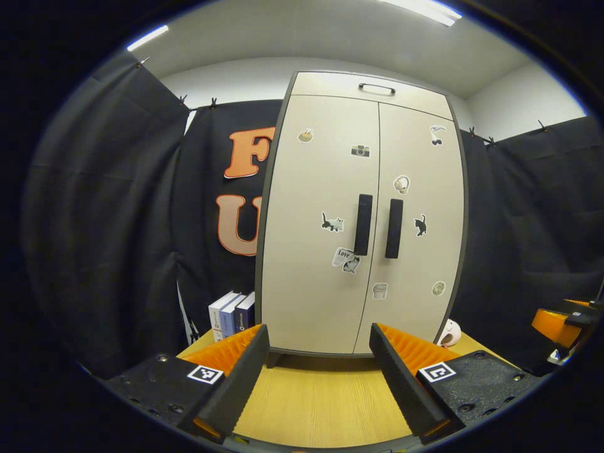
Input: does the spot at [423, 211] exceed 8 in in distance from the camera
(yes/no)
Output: Yes.
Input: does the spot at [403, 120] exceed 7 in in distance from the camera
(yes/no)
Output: Yes.
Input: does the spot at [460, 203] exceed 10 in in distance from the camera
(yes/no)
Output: Yes.
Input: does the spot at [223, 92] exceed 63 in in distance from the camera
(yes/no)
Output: No.
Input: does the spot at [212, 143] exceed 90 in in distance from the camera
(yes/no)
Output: No.
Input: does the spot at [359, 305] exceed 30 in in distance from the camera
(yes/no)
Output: No.
